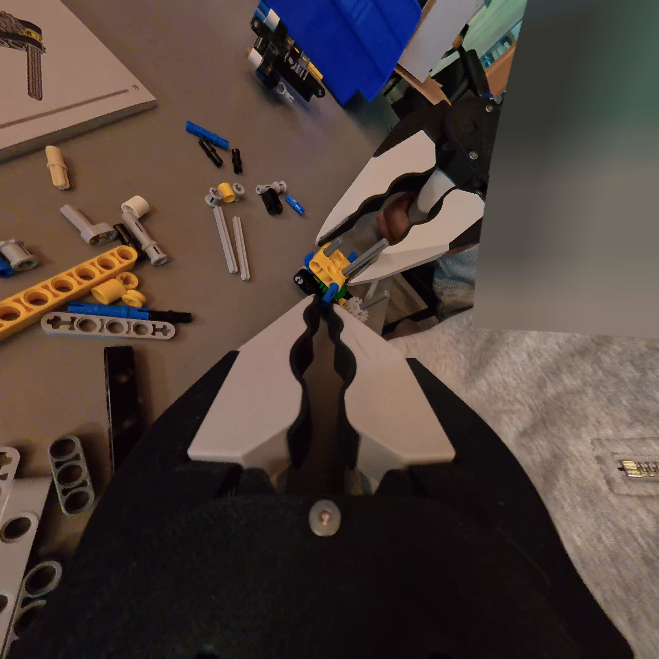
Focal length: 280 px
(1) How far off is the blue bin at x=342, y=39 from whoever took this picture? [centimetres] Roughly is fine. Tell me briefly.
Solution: It's 27 cm away.
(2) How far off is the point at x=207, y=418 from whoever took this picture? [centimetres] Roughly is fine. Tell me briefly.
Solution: It's 7 cm away.
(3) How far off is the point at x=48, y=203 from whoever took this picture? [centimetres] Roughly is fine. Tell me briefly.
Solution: It's 11 cm away.
